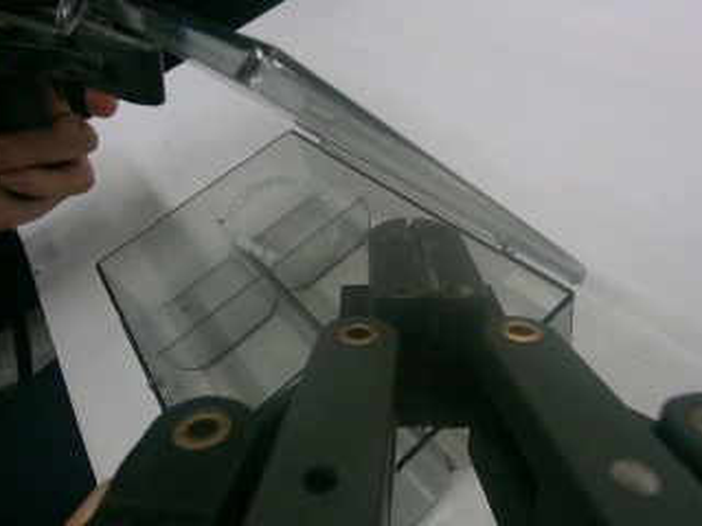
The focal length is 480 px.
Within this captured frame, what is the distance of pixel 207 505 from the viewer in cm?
4.8

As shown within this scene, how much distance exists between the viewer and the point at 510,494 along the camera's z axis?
0.214ft

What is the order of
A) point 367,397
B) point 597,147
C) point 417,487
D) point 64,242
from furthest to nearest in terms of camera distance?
point 64,242
point 597,147
point 417,487
point 367,397

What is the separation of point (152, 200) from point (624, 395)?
0.317 meters

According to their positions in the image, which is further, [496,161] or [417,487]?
[496,161]

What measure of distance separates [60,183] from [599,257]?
0.971 feet

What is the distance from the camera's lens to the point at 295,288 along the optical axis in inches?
9.50

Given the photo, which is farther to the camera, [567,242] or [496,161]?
[496,161]

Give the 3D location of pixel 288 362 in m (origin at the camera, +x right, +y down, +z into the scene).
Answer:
(-0.027, 0.044, 0.214)

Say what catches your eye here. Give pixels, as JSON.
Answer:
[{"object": "white bead bracelet", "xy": [270, 215]}]

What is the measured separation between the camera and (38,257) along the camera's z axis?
0.352 meters

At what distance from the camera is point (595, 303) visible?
7.31 inches

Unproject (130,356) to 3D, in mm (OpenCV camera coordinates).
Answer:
(-114, 49, 254)

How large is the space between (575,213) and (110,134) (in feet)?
1.361

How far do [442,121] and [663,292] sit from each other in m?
0.171

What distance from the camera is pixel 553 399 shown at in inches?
2.26

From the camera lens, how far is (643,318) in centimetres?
17.5

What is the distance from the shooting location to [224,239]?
27.0cm
